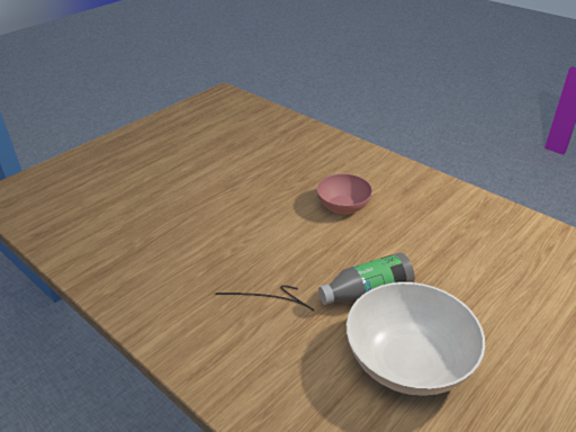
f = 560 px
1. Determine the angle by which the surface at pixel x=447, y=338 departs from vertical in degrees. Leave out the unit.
50
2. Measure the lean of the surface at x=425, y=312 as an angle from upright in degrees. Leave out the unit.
39
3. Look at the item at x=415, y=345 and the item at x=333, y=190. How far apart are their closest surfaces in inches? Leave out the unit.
8.9
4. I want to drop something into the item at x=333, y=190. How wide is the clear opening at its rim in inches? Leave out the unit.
4.1
